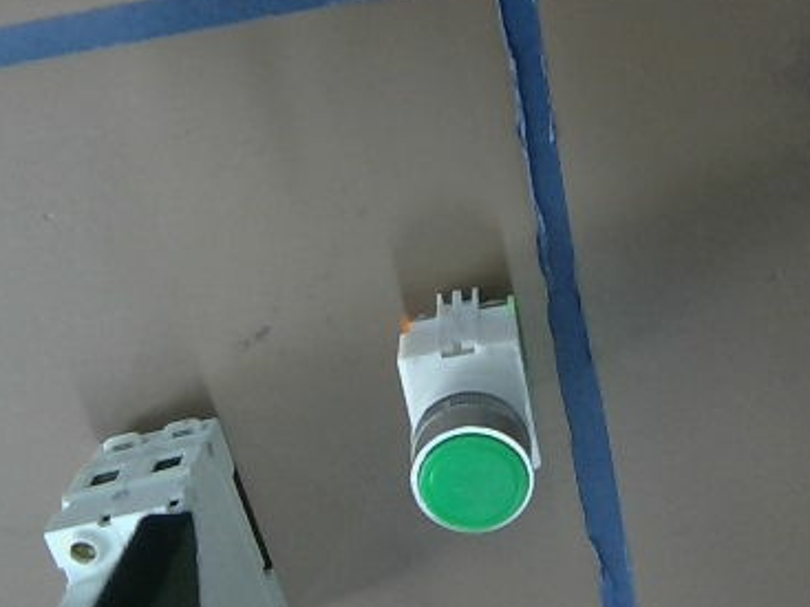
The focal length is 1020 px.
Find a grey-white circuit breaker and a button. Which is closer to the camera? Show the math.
Grey-white circuit breaker: at (162, 559), depth ≈ 12.9 cm
Button: at (466, 416), depth ≈ 22.5 cm
Comparison: 12.9 < 22.5
Closer to the camera: grey-white circuit breaker
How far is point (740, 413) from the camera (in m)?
0.286
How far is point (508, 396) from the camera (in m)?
0.241
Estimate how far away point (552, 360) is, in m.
0.282
